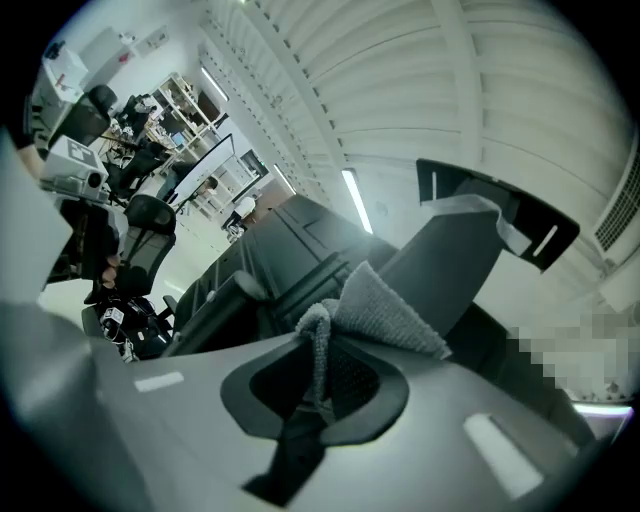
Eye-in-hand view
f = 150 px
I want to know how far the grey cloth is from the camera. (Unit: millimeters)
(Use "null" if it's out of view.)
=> 89
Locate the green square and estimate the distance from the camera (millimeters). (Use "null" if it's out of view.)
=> null
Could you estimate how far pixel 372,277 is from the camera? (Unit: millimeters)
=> 95
